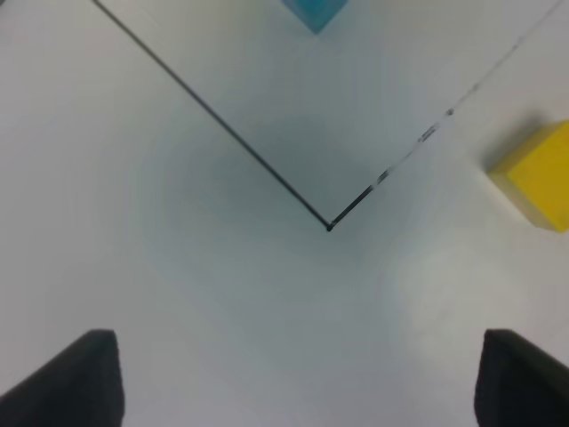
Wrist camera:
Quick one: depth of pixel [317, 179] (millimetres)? approx. 323 millimetres
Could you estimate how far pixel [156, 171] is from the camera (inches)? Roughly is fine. approx. 13 inches
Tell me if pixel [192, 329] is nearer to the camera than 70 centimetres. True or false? true
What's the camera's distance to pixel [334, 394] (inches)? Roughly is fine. approx. 13 inches
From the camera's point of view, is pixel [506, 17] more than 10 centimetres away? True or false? true
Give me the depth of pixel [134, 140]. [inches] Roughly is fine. approx. 13 inches
